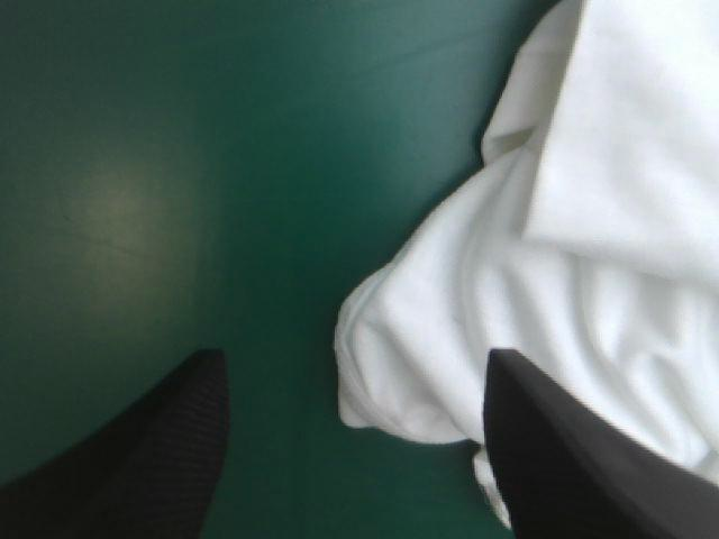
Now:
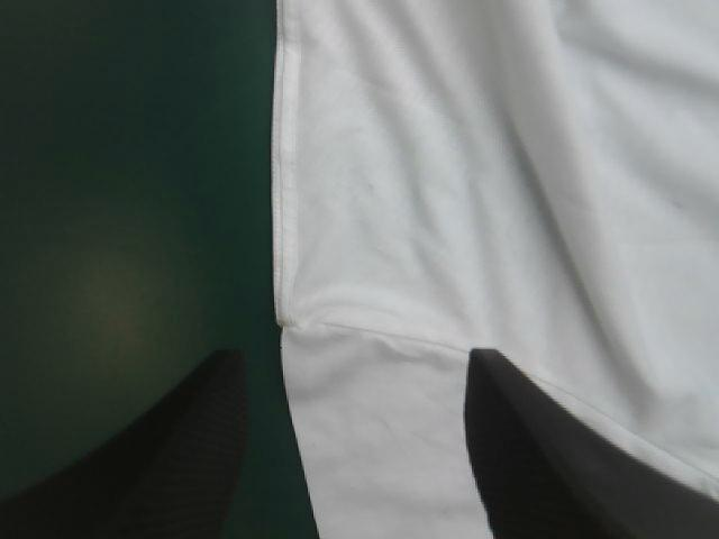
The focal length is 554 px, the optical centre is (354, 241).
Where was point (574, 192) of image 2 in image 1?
out of view
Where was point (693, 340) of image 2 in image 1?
out of view
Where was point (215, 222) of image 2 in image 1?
[271, 250]
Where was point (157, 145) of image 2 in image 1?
[215, 131]
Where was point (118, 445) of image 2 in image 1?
on the gripper
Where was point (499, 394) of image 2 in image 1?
on the gripper
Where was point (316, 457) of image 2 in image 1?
out of view
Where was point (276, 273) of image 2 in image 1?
[338, 333]
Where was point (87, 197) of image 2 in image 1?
[106, 181]
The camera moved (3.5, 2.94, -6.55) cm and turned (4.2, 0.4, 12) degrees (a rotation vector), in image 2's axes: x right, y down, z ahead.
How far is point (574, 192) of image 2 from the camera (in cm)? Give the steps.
Same point in image 1: out of view, so can't triangulate
Depth by eye ≈ 23.7 cm
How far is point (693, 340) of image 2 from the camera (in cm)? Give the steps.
Same point in image 1: out of view, so can't triangulate
Depth by eye ≈ 24.7 cm
